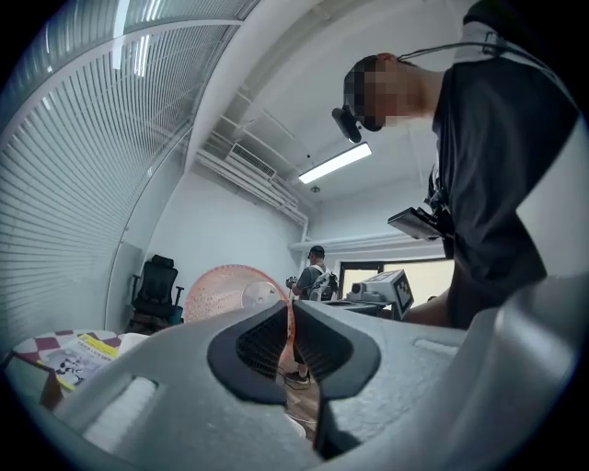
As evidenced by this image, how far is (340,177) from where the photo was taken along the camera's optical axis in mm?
2724

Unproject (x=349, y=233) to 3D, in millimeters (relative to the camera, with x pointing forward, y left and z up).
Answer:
(2871, -1243, -27)

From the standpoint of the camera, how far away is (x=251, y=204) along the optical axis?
3018 mm

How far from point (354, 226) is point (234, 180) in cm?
261.9

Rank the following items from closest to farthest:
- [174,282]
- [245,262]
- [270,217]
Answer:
[174,282], [245,262], [270,217]

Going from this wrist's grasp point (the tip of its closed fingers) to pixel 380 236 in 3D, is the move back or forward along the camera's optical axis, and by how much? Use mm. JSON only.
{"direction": "forward", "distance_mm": 1876}

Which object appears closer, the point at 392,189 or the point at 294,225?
the point at 392,189

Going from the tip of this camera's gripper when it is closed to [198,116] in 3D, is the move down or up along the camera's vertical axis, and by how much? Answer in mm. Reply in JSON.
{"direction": "up", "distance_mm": 1256}

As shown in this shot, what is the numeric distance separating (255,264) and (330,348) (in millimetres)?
2975

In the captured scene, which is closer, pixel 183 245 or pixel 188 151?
pixel 188 151

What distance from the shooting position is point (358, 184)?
2.780 metres

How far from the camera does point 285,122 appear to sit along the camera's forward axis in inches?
76.89

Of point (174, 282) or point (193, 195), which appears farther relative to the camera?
point (193, 195)

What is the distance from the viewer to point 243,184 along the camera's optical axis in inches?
99.50

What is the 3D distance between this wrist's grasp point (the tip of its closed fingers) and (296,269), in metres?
3.672

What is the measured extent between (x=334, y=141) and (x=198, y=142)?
2197mm

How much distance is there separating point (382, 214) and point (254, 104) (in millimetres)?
2979

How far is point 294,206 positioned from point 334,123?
6.214 feet

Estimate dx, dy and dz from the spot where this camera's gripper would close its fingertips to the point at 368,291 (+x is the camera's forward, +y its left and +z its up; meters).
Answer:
(0.092, -0.119, -0.045)

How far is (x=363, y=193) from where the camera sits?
2898mm

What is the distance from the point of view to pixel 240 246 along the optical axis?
105.96 inches

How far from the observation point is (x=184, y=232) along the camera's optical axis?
6.542ft

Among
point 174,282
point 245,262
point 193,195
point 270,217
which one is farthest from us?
point 270,217

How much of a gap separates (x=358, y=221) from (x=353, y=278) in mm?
1248

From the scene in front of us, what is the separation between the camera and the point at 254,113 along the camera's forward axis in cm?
180.0

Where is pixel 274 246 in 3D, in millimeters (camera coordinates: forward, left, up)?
(3280, 403, -359)

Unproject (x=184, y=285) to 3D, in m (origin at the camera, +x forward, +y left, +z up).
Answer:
(1.869, 1.755, -0.884)
